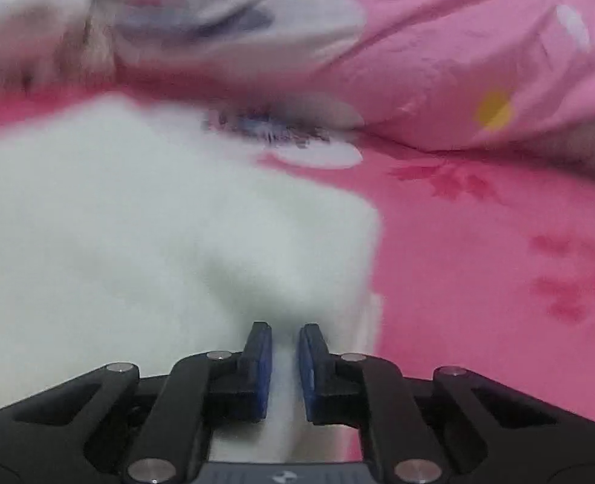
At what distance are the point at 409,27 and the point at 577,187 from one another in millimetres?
316

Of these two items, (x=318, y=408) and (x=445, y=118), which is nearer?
(x=318, y=408)

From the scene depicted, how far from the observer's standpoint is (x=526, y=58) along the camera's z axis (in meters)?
0.517

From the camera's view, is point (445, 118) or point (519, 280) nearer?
point (519, 280)

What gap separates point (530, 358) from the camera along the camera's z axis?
0.233m

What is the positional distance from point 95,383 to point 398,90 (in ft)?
1.555

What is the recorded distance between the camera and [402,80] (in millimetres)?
477

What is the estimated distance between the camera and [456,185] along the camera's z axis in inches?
18.31

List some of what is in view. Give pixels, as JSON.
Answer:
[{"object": "white garment", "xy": [107, 235]}]

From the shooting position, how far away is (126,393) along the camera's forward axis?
0.259 feet

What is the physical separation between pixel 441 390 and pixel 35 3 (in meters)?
0.618

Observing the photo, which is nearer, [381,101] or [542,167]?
[381,101]

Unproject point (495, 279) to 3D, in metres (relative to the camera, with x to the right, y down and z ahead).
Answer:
(0.145, 0.027, 0.309)

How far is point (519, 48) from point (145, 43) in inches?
19.40

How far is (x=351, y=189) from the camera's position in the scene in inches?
16.08

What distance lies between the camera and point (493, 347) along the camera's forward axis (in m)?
0.240

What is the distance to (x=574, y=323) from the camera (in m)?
0.273

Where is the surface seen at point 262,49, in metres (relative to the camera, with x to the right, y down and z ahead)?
(-0.038, -0.218, 0.480)
